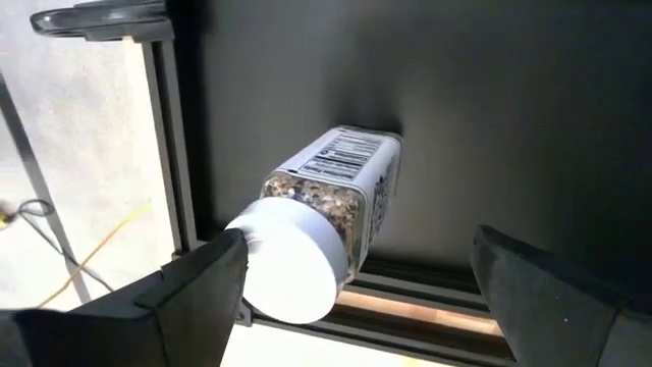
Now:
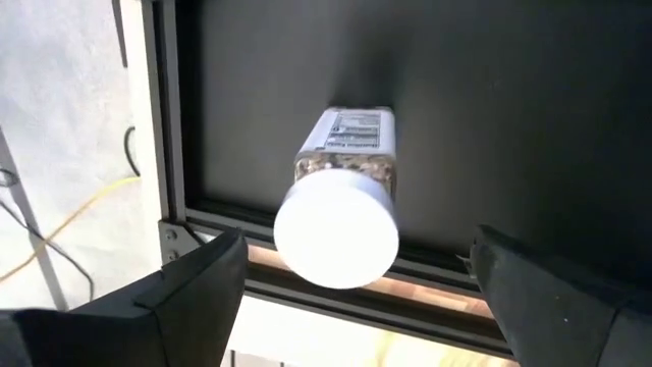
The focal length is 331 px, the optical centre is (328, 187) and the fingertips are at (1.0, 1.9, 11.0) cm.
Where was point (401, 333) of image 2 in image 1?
[425, 360]
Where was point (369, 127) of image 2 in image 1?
[359, 155]
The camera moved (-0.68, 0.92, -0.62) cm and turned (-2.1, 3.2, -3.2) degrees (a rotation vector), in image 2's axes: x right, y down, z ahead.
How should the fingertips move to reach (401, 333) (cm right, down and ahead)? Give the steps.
Match in image 1: (425, 360)
Lens distortion: small, but the shift is too small to rely on once the turn is undone
Depth by eye ~ 28.8 cm
Right of the camera = (x - centre x) * depth / focal length = (401 - 328) * 28.8 / 331 = 6.4 cm
Down from the camera = (y - centre y) * depth / focal length = (333 - 187) * 28.8 / 331 = 12.7 cm
Offset = (right, down, depth) - fingertips = (6.4, 12.7, 28.8) - (1.0, 1.9, 11.0) = (5.4, 10.8, 17.8) cm
Between the fingers? no
